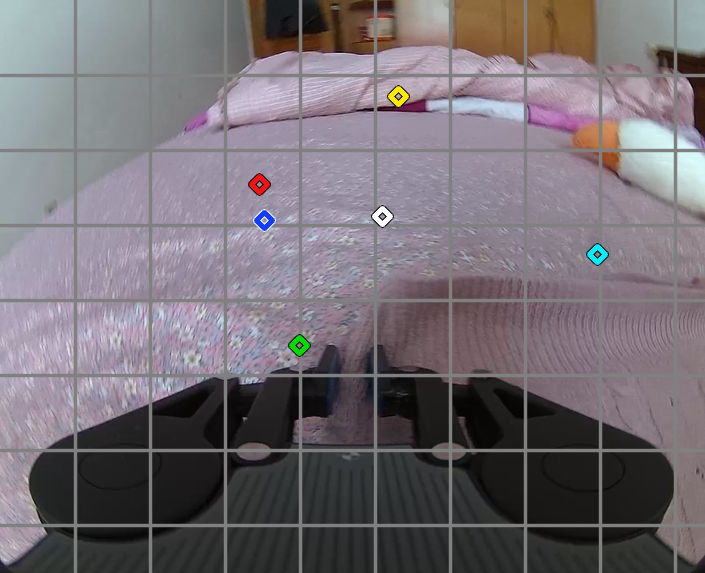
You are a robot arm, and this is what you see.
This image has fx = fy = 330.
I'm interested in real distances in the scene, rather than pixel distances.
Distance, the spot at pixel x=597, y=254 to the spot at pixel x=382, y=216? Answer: Looks like 0.217 m.
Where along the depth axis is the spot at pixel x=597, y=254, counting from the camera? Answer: 0.251 m.
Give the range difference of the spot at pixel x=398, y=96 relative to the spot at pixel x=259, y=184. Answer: Around 0.406 m deeper.
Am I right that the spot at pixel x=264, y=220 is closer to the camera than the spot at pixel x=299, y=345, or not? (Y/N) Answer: N
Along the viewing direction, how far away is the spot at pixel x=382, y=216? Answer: It's roughly 0.313 m from the lens.
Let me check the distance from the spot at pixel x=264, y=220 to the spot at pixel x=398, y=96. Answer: Just about 0.695 m.
